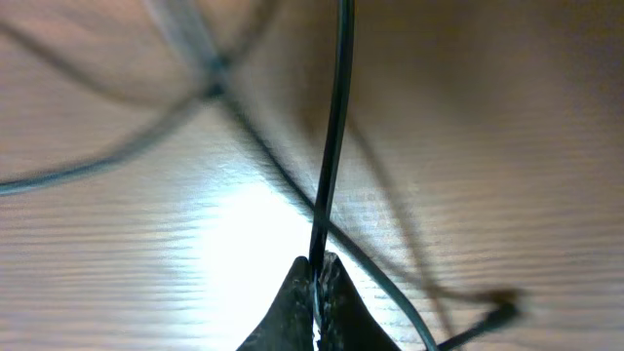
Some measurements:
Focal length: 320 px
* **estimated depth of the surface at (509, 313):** 162 millimetres
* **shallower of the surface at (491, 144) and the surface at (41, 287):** The surface at (491, 144)
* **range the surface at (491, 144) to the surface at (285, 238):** 107 millimetres
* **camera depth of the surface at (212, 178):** 152 millimetres
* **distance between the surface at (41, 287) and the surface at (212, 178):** 115 millimetres
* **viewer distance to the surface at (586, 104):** 139 millimetres
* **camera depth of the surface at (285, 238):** 157 millimetres
